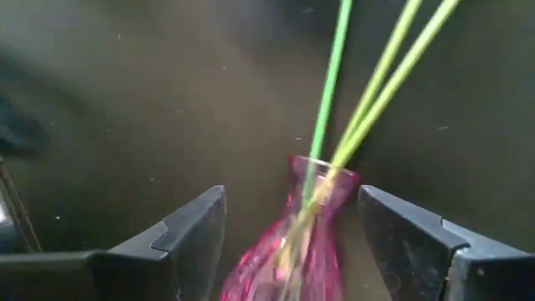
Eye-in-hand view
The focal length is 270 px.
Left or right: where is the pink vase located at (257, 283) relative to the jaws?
From what I can see, left.
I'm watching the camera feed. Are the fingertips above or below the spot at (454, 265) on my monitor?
In the image, the fingertips are above the spot at (454, 265).
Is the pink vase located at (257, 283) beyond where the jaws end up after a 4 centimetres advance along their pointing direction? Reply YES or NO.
NO.
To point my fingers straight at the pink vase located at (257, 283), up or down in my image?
It has to go down to point at the pink vase located at (257, 283).
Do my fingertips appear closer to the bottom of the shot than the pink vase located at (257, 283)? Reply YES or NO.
NO.
